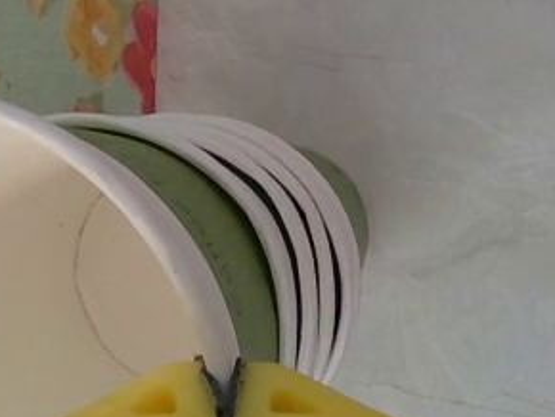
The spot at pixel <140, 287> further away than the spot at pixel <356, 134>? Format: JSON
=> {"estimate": false}
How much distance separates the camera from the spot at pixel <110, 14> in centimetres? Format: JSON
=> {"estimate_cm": 29.9}
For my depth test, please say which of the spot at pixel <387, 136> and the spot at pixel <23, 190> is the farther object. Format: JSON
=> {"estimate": "spot at pixel <387, 136>"}
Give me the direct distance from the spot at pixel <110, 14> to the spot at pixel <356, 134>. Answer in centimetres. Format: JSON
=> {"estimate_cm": 11.2}
